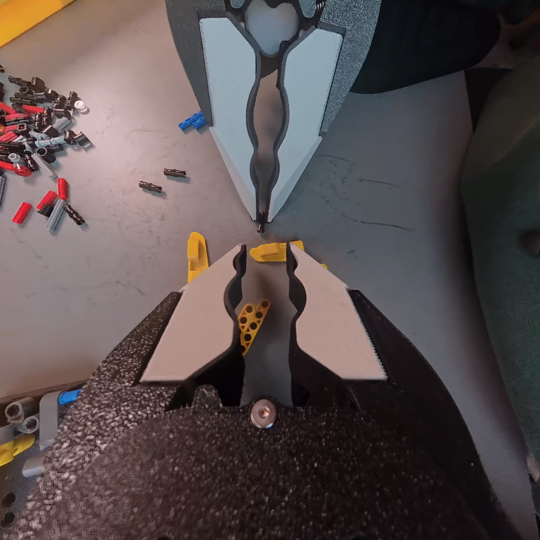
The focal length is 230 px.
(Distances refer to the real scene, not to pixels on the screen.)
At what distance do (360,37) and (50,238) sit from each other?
0.729 ft

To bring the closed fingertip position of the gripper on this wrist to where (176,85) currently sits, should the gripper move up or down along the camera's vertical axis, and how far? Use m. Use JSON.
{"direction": "up", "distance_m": 0.145}

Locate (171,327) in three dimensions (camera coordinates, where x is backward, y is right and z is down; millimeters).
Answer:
(-79, -34, 20)

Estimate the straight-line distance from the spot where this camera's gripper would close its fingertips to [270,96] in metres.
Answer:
0.14

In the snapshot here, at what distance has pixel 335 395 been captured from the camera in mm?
64

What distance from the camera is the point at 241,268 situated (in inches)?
4.32

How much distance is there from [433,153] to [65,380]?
0.32 m

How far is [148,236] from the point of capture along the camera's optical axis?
0.17 metres

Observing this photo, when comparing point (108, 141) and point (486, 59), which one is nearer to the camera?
point (108, 141)

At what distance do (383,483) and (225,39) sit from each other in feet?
0.53

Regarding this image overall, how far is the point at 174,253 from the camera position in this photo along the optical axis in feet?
0.54

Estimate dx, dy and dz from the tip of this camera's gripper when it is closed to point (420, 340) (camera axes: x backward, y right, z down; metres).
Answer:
(-0.009, 0.107, 0.065)

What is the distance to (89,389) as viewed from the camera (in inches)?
2.39

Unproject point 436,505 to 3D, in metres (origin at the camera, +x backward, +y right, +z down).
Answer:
(-0.040, 0.029, 0.041)

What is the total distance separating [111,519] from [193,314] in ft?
0.17

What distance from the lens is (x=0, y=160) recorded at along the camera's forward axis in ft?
0.55

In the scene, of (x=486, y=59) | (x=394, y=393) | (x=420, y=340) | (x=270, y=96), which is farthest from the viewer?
(x=486, y=59)

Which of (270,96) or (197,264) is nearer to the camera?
(197,264)

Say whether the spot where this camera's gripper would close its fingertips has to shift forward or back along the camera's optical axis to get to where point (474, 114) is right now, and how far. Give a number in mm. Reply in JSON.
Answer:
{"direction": "forward", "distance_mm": 55}

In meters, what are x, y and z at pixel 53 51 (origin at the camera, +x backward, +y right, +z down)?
(-0.194, -0.185, -0.187)

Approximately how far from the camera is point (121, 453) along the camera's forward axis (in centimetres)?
4.6

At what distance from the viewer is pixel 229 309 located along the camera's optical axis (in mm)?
88

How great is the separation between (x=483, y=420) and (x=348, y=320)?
15.8 centimetres

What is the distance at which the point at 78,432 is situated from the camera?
0.05 metres

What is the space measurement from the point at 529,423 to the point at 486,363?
0.04 meters

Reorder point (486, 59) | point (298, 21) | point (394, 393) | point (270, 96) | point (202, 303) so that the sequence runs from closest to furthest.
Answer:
1. point (394, 393)
2. point (202, 303)
3. point (298, 21)
4. point (270, 96)
5. point (486, 59)
